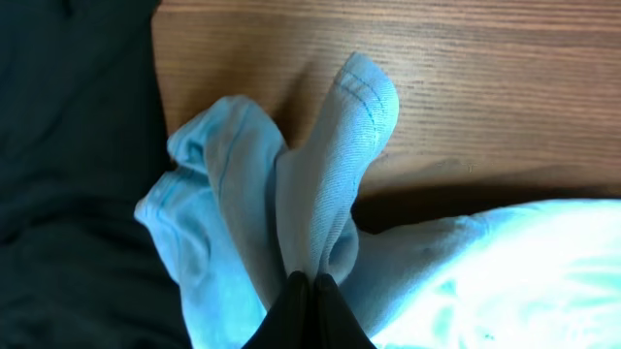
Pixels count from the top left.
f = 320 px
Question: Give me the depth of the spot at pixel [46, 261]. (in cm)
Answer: Maybe 23.4 centimetres.

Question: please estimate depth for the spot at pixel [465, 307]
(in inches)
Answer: I'd say 9.6 inches.

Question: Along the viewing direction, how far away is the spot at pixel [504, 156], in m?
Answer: 0.234 metres, roughly.

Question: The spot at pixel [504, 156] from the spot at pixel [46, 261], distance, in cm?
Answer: It comes to 35.2 centimetres.

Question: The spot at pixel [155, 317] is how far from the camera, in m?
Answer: It's roughly 0.257 metres from the lens.

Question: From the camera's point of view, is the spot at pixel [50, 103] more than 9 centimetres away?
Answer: yes

